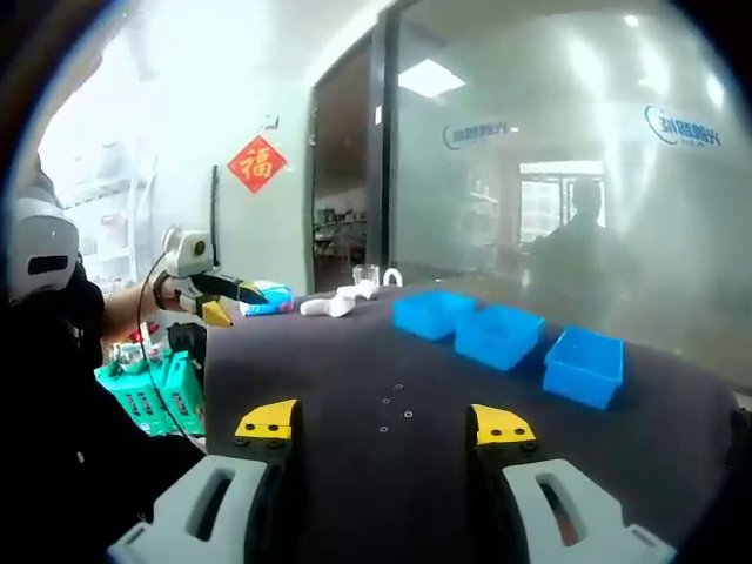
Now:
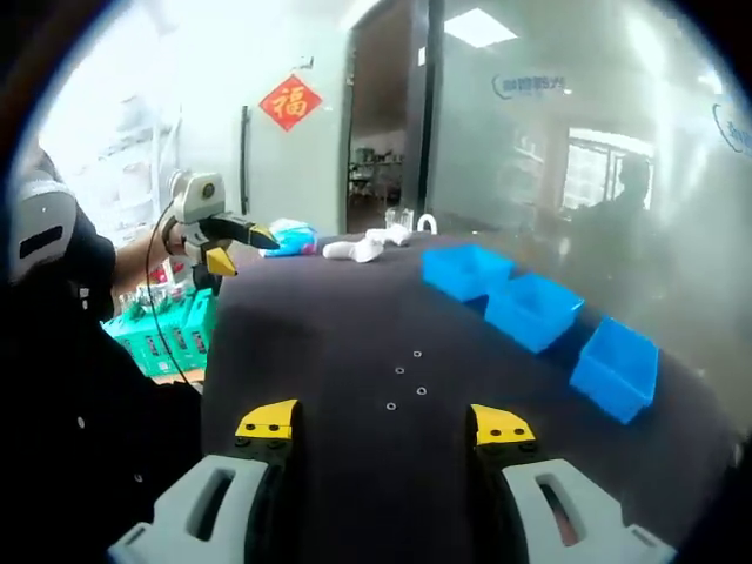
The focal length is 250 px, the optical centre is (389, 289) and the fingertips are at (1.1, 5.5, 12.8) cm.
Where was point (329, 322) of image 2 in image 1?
[315, 367]
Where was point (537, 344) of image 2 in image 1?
[506, 364]
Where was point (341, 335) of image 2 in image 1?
[328, 376]
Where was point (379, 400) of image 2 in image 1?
[372, 425]
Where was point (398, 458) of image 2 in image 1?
[398, 468]
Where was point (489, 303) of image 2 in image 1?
[457, 336]
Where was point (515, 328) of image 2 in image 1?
[484, 353]
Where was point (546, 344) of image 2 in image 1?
[515, 362]
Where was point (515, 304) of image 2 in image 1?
[482, 333]
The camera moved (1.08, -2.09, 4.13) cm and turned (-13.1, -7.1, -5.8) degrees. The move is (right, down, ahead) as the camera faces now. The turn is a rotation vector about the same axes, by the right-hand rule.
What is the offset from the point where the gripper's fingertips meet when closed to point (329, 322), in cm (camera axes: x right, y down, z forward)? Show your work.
Match in image 1: (315, 367)
Lens distortion: too large to triangulate
Depth by eye: about 34.2 cm
Right of the camera: about -8.4 cm
Down from the camera: about 4.6 cm
Offset = (right, down, depth) - fingertips = (-8.4, 4.6, 34.2) - (1.1, 5.5, 12.8) = (-9.5, -0.9, 21.4) cm
Would the fingertips close on that exact spot? no
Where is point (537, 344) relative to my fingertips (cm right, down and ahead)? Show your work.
Match in image 1: (506, 364)
Lens distortion: large, but it mostly cancels out here
Corrected for the turn = (506, 364) rotated by (13.1, 7.1, 5.8) degrees = (534, 321)
Shift in y = 321 - 344 = -23 px
Pixels from centre = 321 - 289 = 32 px
Depth = (focal length * move down - pixels from centre * move ahead) / shift = (250 * (-2.09) - 32 * 4.13) / (-23) = (-522.5 - 132.16) / (-23) = -654.66 / (-23) = 28.5 cm
Right of the camera: about 19.8 cm
Down from the camera: about 7.3 cm
Offset = (right, down, depth) - fingertips = (19.8, 7.3, 28.5) - (1.1, 5.5, 12.8) = (18.7, 1.8, 15.7) cm
Would the fingertips close on that exact spot? no
